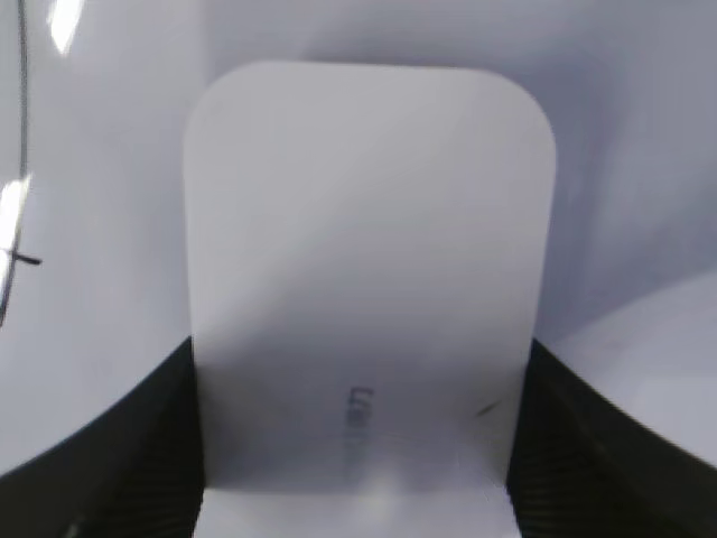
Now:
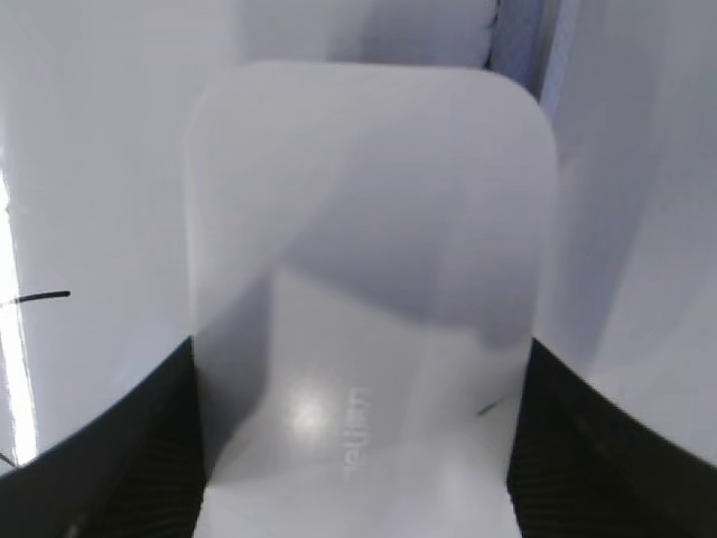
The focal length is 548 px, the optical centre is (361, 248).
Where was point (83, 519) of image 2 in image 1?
on the gripper
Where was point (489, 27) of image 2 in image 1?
out of view
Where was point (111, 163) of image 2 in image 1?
out of view
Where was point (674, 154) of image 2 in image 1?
out of view
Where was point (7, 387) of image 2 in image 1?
out of view
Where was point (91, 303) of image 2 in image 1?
out of view
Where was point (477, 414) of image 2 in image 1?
moved
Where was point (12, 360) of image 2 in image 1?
out of view
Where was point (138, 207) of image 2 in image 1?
out of view
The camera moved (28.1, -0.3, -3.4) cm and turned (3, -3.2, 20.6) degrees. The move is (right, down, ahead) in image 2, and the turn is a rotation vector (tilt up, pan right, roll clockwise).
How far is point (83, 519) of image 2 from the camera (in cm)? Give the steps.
Match in image 1: it moves with the camera, so can't triangulate
Depth by eye: about 6.2 cm
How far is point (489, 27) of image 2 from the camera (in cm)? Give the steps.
Match in image 1: out of view, so can't triangulate
Depth by eye: about 12.6 cm
